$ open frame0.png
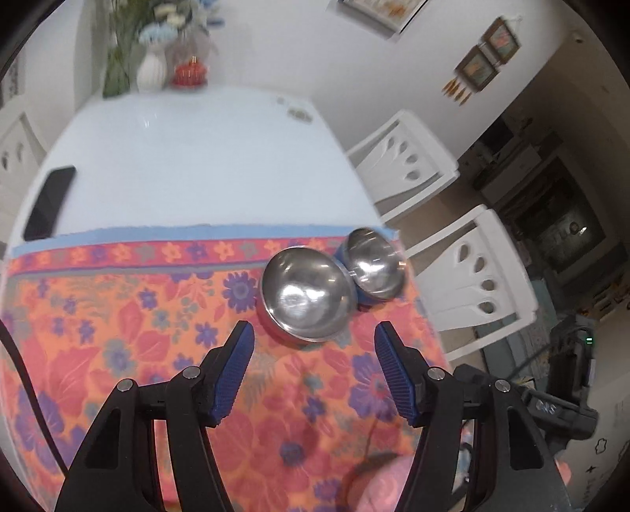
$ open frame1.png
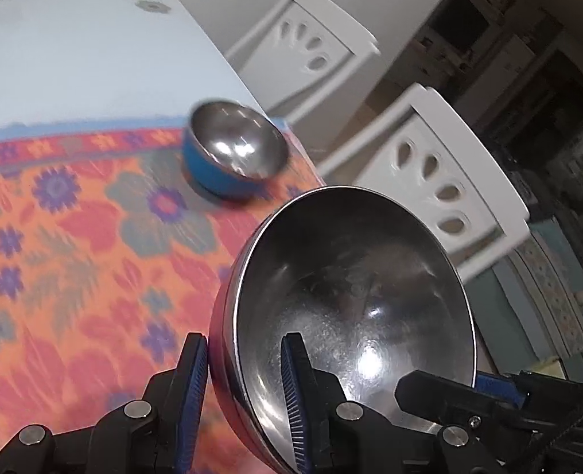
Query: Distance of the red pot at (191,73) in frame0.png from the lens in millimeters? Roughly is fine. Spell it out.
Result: four hundred sixty millimetres
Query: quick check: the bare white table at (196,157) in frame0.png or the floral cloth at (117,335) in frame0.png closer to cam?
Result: the floral cloth
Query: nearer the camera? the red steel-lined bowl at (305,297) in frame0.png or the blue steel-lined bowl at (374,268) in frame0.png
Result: the red steel-lined bowl
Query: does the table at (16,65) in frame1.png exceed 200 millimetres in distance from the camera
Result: yep
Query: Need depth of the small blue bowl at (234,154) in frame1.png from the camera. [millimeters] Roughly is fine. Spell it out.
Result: four hundred millimetres
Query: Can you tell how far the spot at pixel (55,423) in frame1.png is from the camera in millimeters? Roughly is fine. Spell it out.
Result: one hundred eighty-two millimetres
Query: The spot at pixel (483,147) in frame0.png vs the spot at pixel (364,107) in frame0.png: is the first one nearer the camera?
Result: nope
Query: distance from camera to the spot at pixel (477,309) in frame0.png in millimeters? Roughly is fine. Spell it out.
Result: five hundred fifty-nine millimetres
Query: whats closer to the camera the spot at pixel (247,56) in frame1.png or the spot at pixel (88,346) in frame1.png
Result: the spot at pixel (88,346) in frame1.png
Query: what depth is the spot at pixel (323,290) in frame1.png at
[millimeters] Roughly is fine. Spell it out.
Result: one hundred seventy-two millimetres
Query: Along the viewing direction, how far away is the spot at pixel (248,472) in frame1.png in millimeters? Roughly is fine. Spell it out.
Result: two hundred thirty-four millimetres
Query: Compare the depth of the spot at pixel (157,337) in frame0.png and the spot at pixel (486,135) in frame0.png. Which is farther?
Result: the spot at pixel (486,135) in frame0.png
